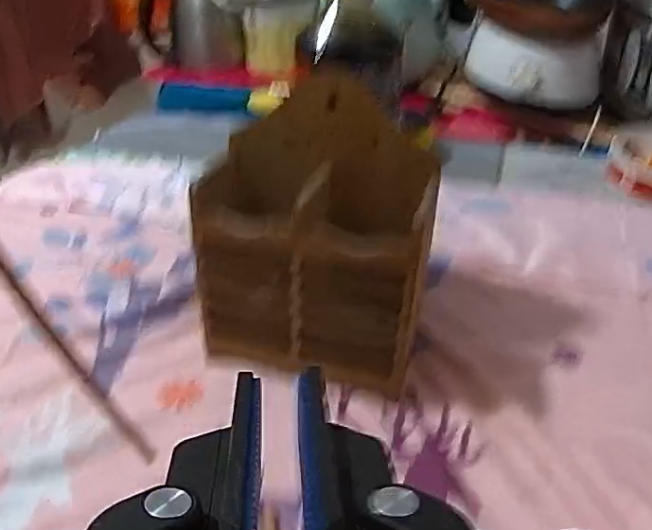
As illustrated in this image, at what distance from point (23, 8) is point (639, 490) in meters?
1.980

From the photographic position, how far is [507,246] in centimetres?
53.5

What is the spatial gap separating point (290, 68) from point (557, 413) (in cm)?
83.0

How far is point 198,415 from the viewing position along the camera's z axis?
1.194 feet

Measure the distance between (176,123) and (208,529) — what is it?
2.861ft

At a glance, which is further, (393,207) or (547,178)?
(547,178)

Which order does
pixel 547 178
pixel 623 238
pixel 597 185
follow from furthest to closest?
1. pixel 547 178
2. pixel 597 185
3. pixel 623 238

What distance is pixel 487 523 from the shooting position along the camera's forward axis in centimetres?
29.3

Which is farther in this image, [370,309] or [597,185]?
[597,185]

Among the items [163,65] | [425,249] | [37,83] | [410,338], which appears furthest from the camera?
[37,83]

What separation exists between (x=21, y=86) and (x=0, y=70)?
0.377 feet

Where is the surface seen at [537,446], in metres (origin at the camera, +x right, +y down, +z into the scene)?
(0.134, 0.113, 0.335)

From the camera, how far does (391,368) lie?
0.369 meters

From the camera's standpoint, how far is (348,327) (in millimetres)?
364

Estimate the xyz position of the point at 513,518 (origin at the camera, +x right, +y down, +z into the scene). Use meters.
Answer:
(0.107, 0.142, 0.294)

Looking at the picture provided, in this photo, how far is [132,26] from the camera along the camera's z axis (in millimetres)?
2003

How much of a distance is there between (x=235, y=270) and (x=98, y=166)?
406 millimetres

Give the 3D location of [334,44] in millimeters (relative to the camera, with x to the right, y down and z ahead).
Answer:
(7, -140, 353)

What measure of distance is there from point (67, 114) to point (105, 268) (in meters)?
1.781

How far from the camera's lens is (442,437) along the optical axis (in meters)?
0.350

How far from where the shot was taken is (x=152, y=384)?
384mm

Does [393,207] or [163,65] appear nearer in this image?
[393,207]

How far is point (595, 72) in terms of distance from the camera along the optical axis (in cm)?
81.7
